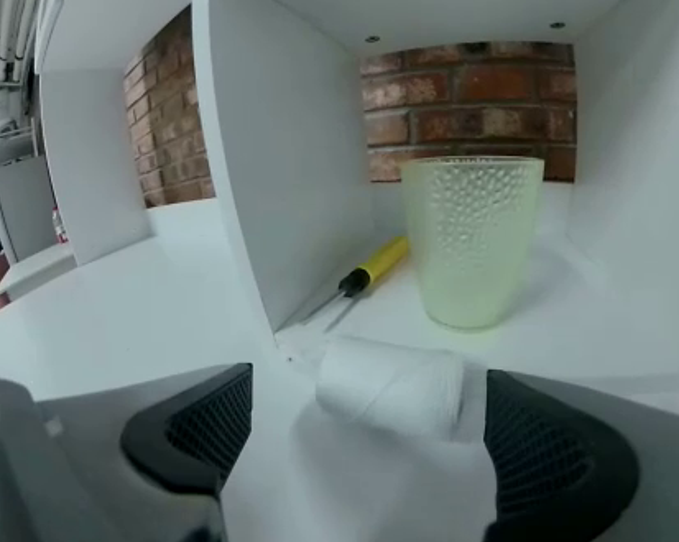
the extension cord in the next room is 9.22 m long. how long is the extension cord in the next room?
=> it's 9.22 m long.
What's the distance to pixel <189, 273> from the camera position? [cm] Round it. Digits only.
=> 32
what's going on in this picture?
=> a gripper is positioned around a small white roll in front of a white shelf compartment holding a pale green cup and a yellow-handled tool, with brick wall behind.
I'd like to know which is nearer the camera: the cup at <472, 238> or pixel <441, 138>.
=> cup at <472, 238>
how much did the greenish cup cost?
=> i can't tell what the cup cost from a photo.
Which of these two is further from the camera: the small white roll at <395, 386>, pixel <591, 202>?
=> pixel <591, 202>
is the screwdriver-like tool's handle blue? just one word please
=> no
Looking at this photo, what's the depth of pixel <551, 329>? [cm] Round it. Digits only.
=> 12
